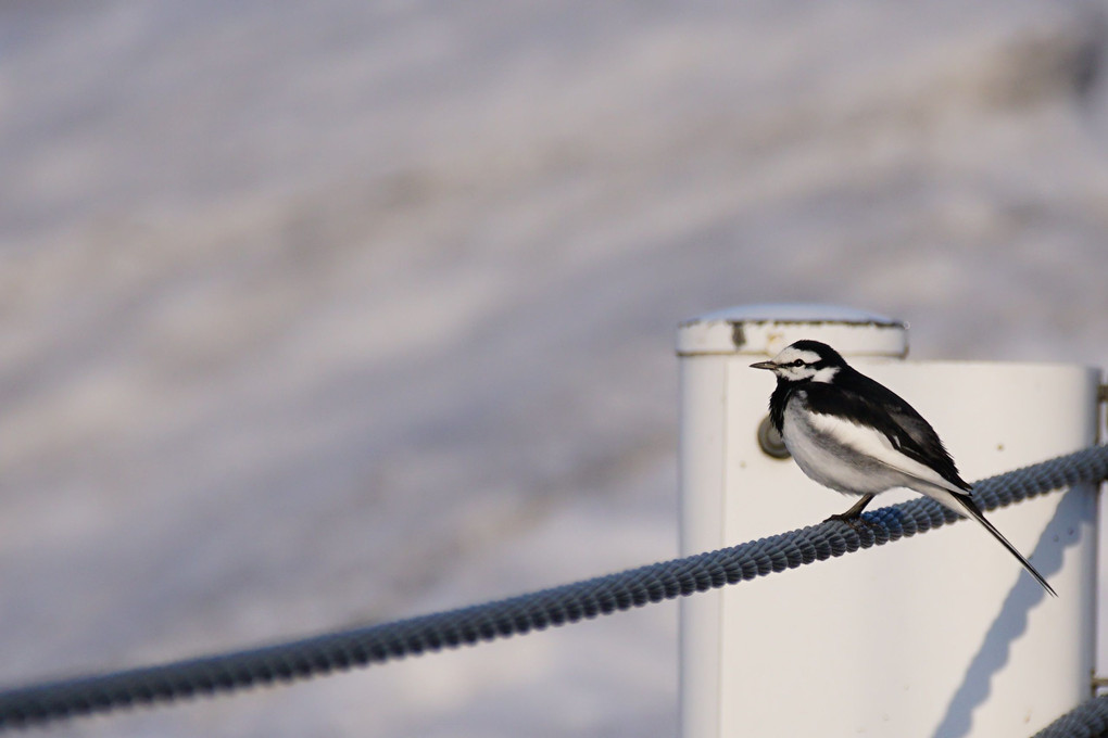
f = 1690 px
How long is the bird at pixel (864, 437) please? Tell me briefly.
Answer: 17.2 centimetres end to end.
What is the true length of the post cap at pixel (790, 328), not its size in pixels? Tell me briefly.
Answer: close to 12.0 centimetres
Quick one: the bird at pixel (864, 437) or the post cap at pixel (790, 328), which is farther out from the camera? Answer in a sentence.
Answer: The more distant is the post cap.
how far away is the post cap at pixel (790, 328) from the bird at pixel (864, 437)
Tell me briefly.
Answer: Estimated: 13.5 centimetres.
